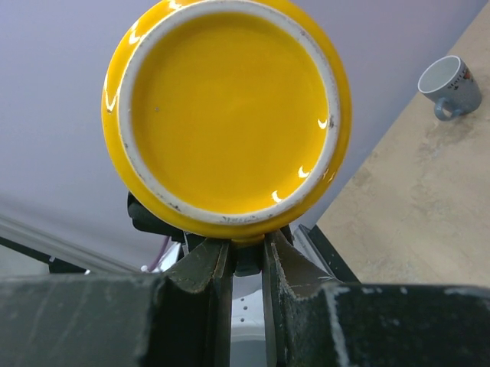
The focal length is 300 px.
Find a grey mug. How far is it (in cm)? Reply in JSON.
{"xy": [446, 83], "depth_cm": 45.7}
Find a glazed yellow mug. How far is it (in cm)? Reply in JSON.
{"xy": [227, 97], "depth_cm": 8.8}
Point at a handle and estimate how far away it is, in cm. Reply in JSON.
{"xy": [439, 112], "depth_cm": 47.2}
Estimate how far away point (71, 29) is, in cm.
53.0
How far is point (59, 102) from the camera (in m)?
0.571
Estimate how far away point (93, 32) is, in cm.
53.7
